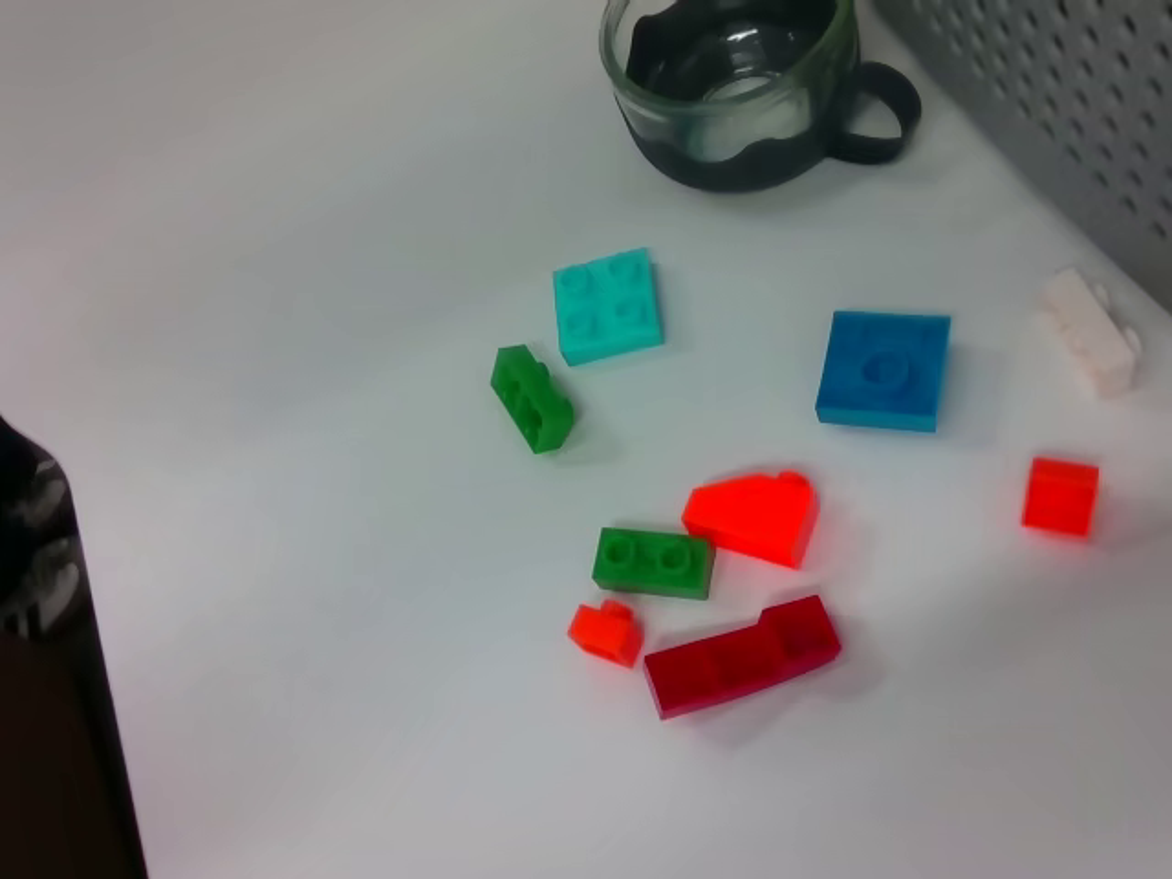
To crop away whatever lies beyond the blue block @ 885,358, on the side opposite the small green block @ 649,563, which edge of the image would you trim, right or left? Right.
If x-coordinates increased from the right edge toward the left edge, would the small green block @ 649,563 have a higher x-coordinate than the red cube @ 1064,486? Yes.
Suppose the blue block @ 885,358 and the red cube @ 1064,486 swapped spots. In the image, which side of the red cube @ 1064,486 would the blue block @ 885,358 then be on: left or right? Right.
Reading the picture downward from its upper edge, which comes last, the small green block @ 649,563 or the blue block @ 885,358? The small green block.
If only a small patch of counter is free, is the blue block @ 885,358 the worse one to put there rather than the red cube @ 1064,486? Yes.
